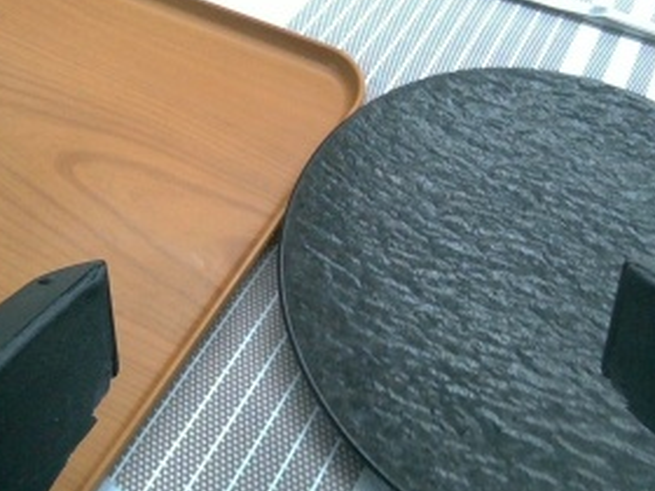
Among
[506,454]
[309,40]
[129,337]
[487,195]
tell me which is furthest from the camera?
[309,40]

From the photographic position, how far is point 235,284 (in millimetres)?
202

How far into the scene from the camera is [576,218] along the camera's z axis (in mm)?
218

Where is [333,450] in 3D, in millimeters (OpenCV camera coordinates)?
(2, 74, 184)

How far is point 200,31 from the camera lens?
0.292 meters

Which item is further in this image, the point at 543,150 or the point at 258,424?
the point at 543,150

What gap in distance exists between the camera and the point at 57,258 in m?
0.219

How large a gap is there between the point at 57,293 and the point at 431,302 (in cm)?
14.8

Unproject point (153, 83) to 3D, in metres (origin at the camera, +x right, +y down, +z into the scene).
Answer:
(-0.094, -0.088, 0.272)

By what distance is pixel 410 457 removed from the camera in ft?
0.539

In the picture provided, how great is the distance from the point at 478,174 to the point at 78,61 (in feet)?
0.737

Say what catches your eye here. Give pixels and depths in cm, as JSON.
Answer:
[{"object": "dark rough round plate", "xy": [543, 284], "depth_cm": 20.5}, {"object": "knife", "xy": [621, 19], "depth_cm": 29.5}]

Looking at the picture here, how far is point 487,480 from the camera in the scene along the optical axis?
16.3 centimetres

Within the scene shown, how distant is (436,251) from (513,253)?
0.104 ft

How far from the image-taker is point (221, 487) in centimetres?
17.7

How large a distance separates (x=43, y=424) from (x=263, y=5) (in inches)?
11.61

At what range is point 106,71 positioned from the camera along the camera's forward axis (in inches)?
10.87

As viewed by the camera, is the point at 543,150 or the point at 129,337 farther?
the point at 543,150
